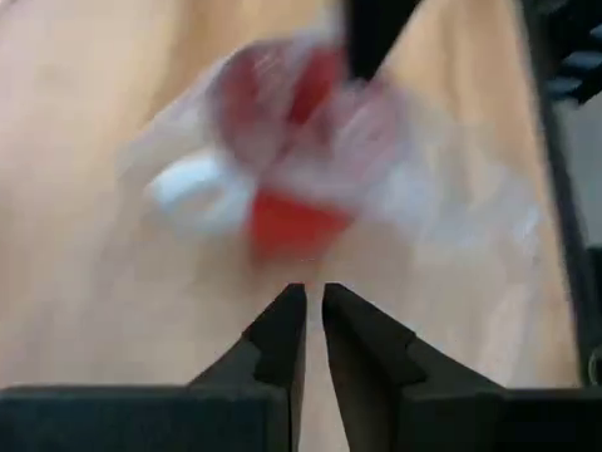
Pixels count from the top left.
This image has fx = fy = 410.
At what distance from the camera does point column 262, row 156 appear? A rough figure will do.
19 cm
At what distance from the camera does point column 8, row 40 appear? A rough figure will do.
30 cm
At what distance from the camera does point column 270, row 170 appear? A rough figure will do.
19 cm
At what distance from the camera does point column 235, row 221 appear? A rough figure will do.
27 cm
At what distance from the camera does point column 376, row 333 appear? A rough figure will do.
8 cm
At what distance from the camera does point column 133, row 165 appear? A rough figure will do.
28 cm
